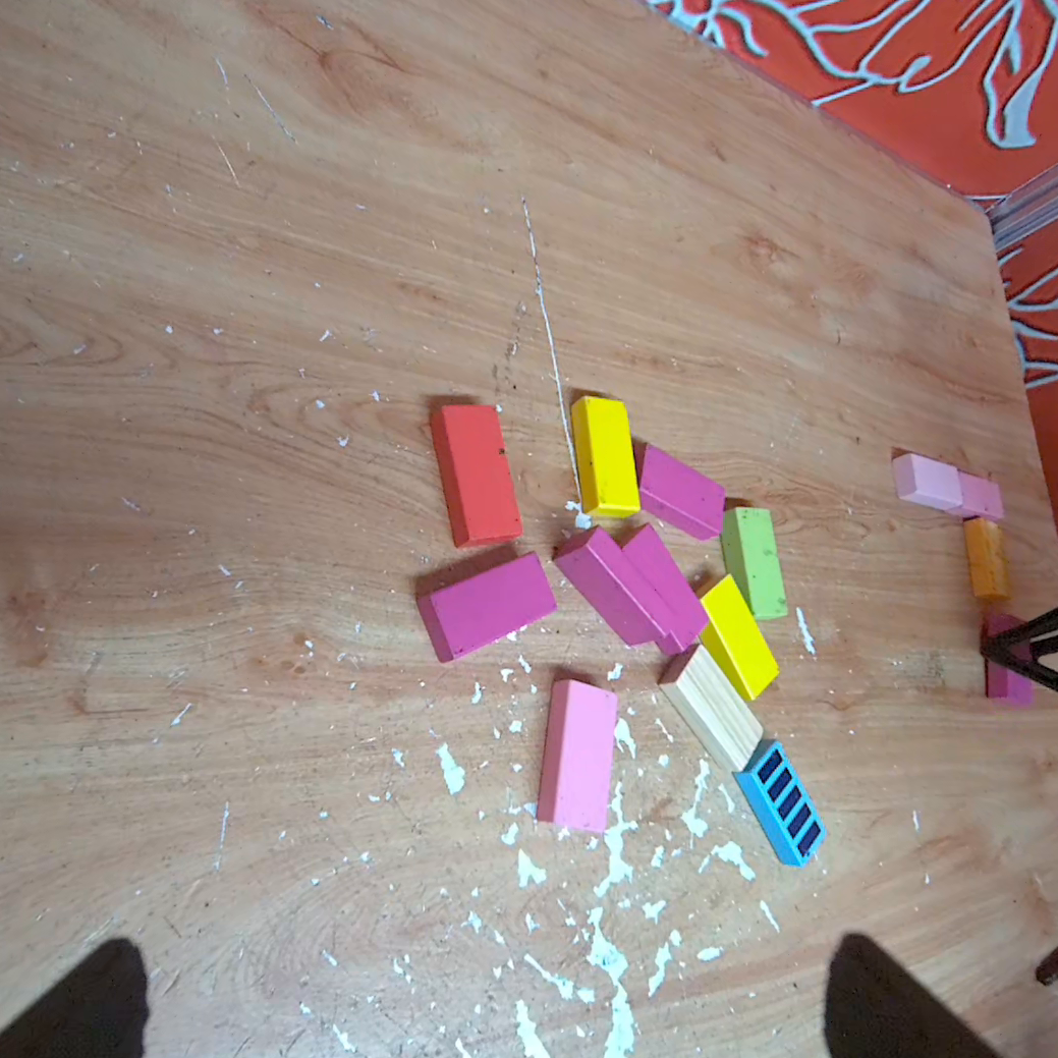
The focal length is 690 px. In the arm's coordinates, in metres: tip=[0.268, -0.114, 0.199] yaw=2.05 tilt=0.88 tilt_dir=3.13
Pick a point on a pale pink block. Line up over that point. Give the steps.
Pale pink block: at (579, 746)
Going straight down, the gripper lands at: (238, 864)
Error right in the image: about 0.140 m
Error up in the image: about 0.042 m
Image right, in the arm's axes = (cos(yaw), sin(yaw)) = (cos(2.05), sin(2.05)) = (-0.461, 0.887)
Image up, in the arm's axes = (-sin(yaw), cos(yaw)) = (-0.887, -0.461)
Move = error right * image right + error up * image up = 0.140 * (-0.461, 0.887) + 0.042 * (-0.887, -0.461) = (-0.102, 0.105) m
Target = tip + move = (0.268, -0.114) + (-0.102, 0.105) = (0.166, -0.009) m
Length of the move = sqrt((-0.102)^2 + 0.105^2) = 0.146 m
Lined up before moving (within 0.02 m)? 0.146 >= 0.02, so no
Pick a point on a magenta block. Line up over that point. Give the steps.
Magenta block: at (505, 598)
Going straight down, the gripper lands at: (238, 864)
Error right in the image: about 0.101 m
Error up in the image: about 0.101 m
Image right, in the arm's axes = (cos(yaw), sin(yaw)) = (cos(2.05), sin(2.05)) = (-0.461, 0.887)
Image up, in the arm's axes = (-sin(yaw), cos(yaw)) = (-0.887, -0.461)
Move = error right * image right + error up * image up = 0.101 * (-0.461, 0.887) + 0.101 * (-0.887, -0.461) = (-0.136, 0.043) m
Target = tip + move = (0.268, -0.114) + (-0.136, 0.043) = (0.132, -0.071) m
Length of the move = sqrt((-0.136)^2 + 0.043^2) = 0.143 m
Lined up before moving (within 0.02 m)? 0.143 >= 0.02, so no
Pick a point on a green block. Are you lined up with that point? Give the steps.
Green block: at (749, 547)
Going straight down, the gripper lands at: (238, 864)
Error right in the image: about 0.261 m
Error up in the image: about 0.149 m
Image right, in the arm's axes = (cos(yaw), sin(yaw)) = (cos(2.05), sin(2.05)) = (-0.461, 0.887)
Image up, in the arm's axes = (-sin(yaw), cos(yaw)) = (-0.887, -0.461)
Move = error right * image right + error up * image up = 0.261 * (-0.461, 0.887) + 0.149 * (-0.887, -0.461) = (-0.252, 0.163) m
Target = tip + move = (0.268, -0.114) + (-0.252, 0.163) = (0.016, 0.049) m
Length of the move = sqrt((-0.252)^2 + 0.163^2) = 0.300 m
Lined up (within 0.02 m)? 0.300 >= 0.02, so no
